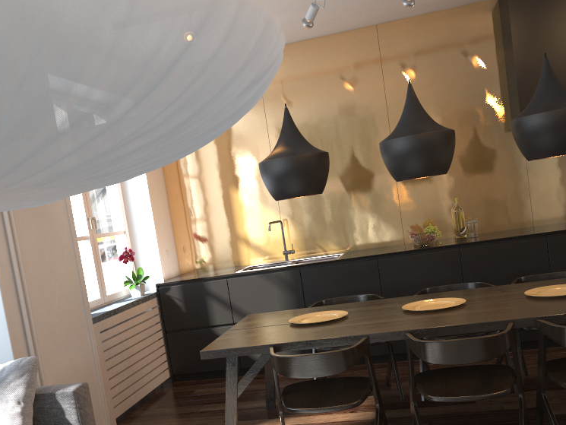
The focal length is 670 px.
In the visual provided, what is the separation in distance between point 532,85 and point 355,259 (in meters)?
1.87

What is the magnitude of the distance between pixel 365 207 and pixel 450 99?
3.79ft

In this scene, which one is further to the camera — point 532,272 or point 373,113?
point 373,113

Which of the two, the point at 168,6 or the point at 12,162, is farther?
the point at 12,162

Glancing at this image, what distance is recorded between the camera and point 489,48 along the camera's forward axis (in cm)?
585

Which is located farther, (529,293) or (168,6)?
(529,293)

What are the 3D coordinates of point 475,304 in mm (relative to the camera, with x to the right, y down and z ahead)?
(1065, 509, 3732)

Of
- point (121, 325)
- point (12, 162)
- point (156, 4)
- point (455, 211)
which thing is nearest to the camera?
point (156, 4)

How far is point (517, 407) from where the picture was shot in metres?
3.92

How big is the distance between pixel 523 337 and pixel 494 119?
1859 mm

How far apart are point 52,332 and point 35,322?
0.19 metres

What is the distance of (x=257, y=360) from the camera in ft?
11.6

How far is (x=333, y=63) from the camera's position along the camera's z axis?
20.0 feet

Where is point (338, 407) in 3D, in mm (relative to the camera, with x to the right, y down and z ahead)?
(267, 929, 3154)

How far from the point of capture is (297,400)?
333 centimetres

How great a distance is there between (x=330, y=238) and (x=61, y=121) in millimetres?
5434

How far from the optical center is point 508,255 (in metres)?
5.19

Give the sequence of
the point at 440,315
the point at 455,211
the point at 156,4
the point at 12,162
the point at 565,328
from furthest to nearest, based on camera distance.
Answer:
the point at 455,211 > the point at 440,315 > the point at 565,328 > the point at 12,162 > the point at 156,4

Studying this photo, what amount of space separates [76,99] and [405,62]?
18.1ft

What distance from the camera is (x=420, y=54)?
5.95 meters

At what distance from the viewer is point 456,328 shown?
3.26 m

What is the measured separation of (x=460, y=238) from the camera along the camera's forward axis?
5.72m

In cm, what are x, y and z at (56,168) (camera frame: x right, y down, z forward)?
(-31, -6, 93)
